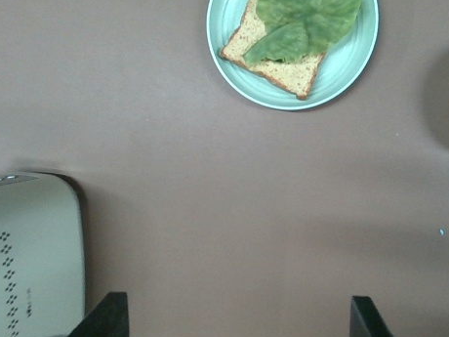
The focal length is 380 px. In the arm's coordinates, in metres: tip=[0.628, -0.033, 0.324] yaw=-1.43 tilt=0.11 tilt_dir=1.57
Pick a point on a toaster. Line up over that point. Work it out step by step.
Toaster: at (17, 259)
Going straight down, the gripper lands at: (283, 202)
Gap right in the image ≈ -0.269 m
Gap up in the image ≈ -0.038 m
Image right, in the arm's axes = (cos(yaw), sin(yaw)) = (cos(-1.43), sin(-1.43)) = (0.140, -0.990)
Image up, in the arm's axes = (-sin(yaw), cos(yaw)) = (0.990, 0.140)
Move = gap right · image right + gap up · image up = -0.269 · (0.140, -0.990) + (-0.038) · (0.990, 0.140) = (-0.075, 0.261) m
Goal = tip + move = (0.628, -0.033) + (-0.075, 0.261) = (0.553, 0.228) m
Length of the move = √((-0.075)² + 0.261²) = 0.272 m
Already lined up (within 0.02 m)? 0.272 ≥ 0.02, so no
